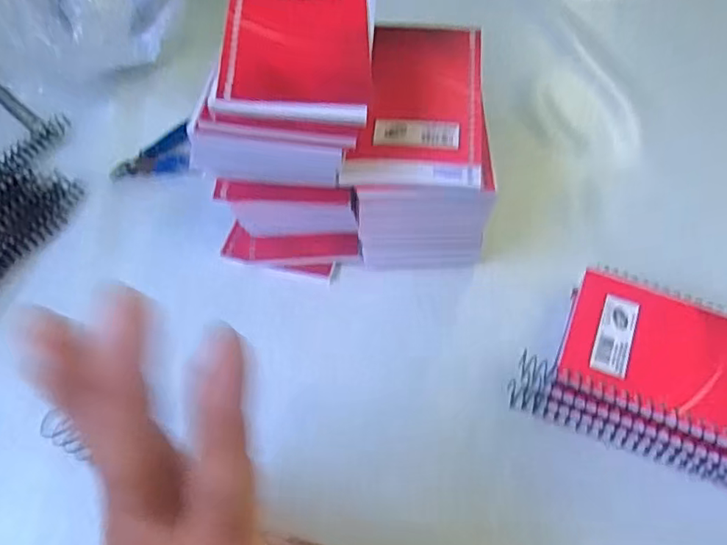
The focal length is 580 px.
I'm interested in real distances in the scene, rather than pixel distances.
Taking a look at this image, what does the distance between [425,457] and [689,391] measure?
14.6 cm

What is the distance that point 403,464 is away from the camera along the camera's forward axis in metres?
0.33

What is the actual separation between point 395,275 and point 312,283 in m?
0.06

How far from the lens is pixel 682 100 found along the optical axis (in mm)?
528

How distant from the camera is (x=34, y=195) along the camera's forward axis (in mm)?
433

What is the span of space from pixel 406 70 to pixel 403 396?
0.20 m

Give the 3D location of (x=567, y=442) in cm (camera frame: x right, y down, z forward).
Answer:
(11.7, 9.8, 33.1)

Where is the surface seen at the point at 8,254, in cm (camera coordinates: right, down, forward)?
(-25.2, -1.3, 41.0)

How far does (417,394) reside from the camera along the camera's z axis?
353 mm

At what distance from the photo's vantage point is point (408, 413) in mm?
347

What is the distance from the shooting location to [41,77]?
49.1 centimetres

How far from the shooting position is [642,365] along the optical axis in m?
0.32

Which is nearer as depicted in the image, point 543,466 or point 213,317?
point 543,466

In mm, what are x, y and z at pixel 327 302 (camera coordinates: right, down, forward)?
(-25, 21, 393)

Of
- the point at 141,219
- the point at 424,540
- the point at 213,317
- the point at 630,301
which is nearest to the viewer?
the point at 424,540

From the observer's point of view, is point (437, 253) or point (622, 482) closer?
point (622, 482)

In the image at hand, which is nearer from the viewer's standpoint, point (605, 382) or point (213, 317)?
point (605, 382)

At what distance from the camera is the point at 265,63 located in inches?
12.36

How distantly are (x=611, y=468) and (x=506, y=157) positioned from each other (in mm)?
251

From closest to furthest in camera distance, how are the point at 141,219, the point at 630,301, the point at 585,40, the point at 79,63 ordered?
the point at 630,301 → the point at 141,219 → the point at 79,63 → the point at 585,40

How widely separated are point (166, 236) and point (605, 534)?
1.109 ft

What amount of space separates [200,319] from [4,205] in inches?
7.14

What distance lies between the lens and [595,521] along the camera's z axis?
12.14 inches
